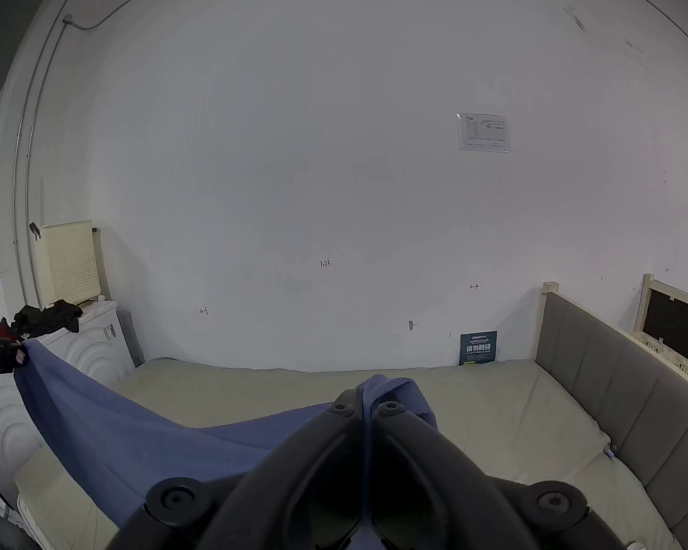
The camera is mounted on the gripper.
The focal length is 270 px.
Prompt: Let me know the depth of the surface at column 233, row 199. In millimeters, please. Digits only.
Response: 1075

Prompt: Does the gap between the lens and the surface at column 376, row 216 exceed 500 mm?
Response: yep

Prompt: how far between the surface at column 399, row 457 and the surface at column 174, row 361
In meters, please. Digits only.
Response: 1.545

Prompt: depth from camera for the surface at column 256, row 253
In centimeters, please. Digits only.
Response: 111.2

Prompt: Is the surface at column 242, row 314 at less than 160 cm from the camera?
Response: yep

